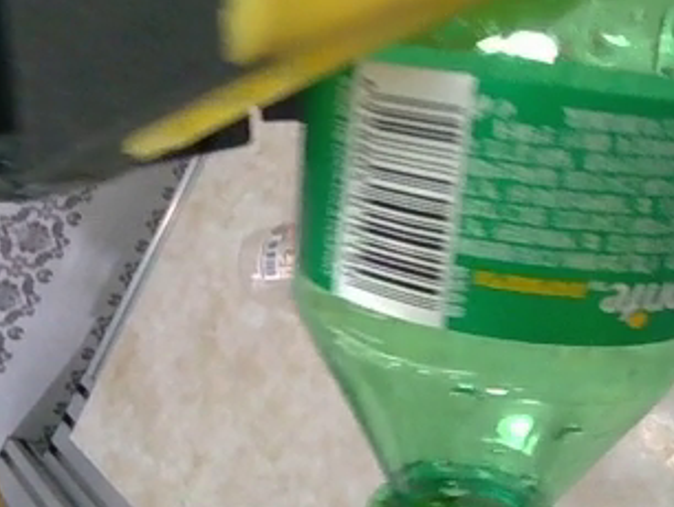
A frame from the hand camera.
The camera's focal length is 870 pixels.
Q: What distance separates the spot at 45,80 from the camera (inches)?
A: 4.0 inches
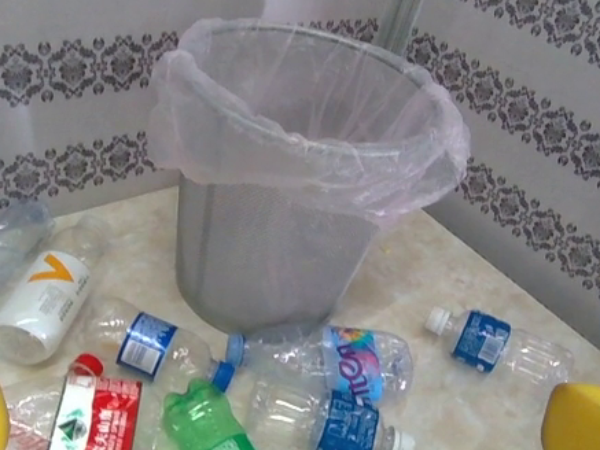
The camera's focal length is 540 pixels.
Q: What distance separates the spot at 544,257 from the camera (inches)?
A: 32.1 inches
